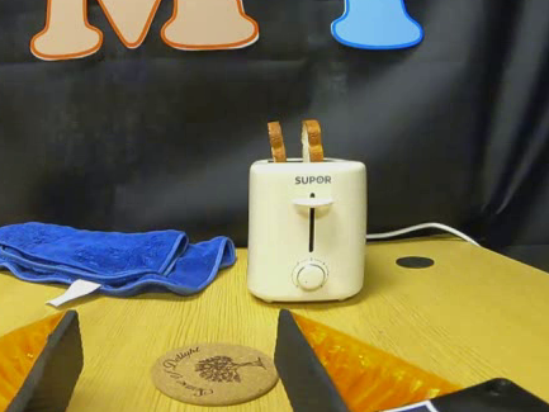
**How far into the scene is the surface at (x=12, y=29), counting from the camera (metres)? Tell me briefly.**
The surface at (x=12, y=29) sits 0.551 m from the camera.

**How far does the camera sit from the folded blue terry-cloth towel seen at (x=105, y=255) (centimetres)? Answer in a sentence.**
In this image, the depth of the folded blue terry-cloth towel seen at (x=105, y=255) is roughly 53.2 cm.

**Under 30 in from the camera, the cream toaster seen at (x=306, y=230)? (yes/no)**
Yes.

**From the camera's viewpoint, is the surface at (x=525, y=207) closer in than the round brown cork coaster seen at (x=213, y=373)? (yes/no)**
No.

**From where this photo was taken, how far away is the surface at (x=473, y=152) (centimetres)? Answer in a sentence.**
Along the camera's viewing axis, the surface at (x=473, y=152) is 69.9 cm out.

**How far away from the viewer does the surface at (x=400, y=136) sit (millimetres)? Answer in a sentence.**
The range from the camera to the surface at (x=400, y=136) is 687 mm.

